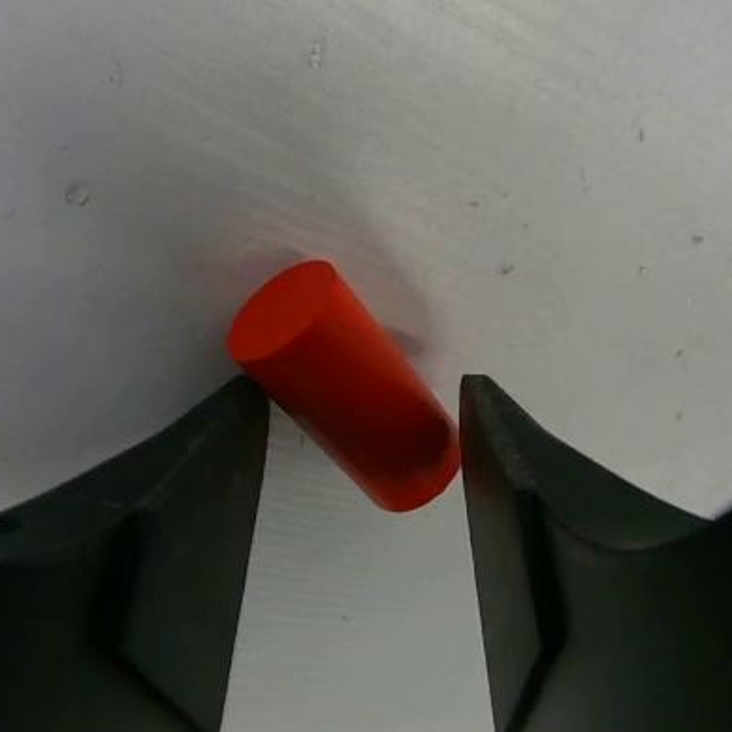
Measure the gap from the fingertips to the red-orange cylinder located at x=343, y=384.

approximately 21 millimetres

